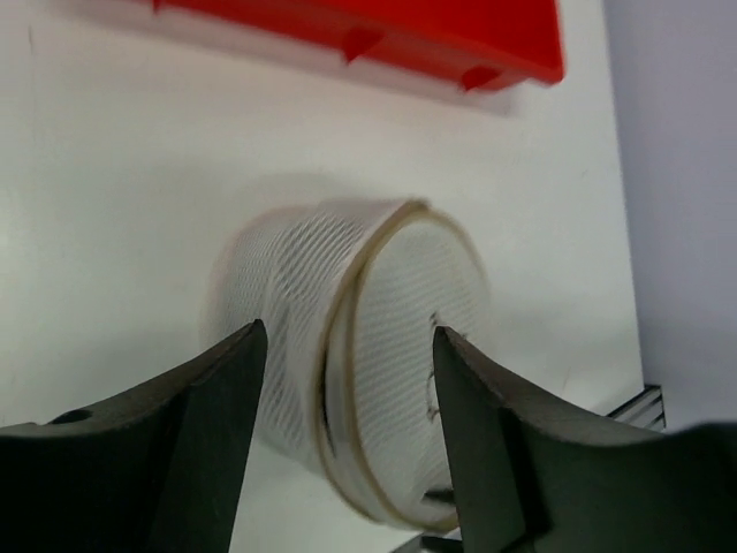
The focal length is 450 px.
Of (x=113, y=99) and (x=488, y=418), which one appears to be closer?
(x=488, y=418)

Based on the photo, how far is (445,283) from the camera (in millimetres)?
236

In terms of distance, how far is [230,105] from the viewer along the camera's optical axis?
1.016 feet

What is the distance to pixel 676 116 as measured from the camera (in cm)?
66.4

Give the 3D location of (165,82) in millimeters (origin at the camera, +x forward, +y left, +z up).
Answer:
(284, 128, 125)

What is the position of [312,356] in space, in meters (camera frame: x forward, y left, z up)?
(0.190, 0.023, -0.032)

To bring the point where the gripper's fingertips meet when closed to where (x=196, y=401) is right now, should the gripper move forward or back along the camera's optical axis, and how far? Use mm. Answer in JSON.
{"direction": "back", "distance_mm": 60}

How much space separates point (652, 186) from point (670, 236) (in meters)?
0.084

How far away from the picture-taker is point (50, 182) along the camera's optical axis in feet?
0.801

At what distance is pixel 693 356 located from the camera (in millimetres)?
682

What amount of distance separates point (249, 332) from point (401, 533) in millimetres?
331

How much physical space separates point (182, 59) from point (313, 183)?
120 mm

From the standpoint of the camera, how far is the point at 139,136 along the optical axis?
0.273 meters

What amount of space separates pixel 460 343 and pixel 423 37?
0.276 meters

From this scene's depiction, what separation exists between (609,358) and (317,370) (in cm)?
58.4

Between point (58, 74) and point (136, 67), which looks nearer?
point (58, 74)

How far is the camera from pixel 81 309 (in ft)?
0.821

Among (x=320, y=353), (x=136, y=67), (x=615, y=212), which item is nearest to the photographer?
(x=320, y=353)

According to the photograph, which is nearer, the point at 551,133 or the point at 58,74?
the point at 58,74

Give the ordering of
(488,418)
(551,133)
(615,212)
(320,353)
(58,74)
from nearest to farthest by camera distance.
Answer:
1. (488,418)
2. (320,353)
3. (58,74)
4. (551,133)
5. (615,212)

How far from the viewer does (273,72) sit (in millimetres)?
331

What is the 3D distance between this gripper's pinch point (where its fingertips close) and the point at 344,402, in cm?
5.0

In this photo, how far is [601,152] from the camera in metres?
0.653

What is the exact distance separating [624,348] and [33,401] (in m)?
0.708

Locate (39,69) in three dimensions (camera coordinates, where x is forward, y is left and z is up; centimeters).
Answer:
(24.4, 17.9, 11.5)

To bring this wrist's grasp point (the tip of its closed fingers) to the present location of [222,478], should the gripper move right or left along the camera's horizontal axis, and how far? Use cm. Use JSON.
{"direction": "left", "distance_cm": 2.8}

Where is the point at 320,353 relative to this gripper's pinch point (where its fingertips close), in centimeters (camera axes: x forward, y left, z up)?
(3.8, 1.3, -1.3)
